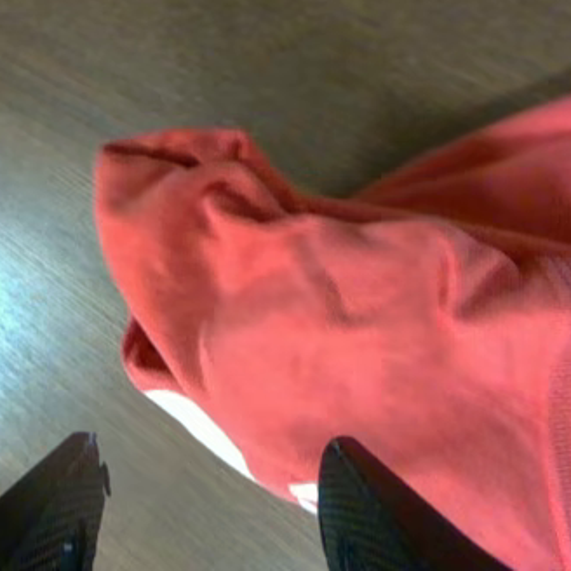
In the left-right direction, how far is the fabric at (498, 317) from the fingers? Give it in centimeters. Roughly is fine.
Right 8cm.
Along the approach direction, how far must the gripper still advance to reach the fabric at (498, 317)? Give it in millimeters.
61mm.
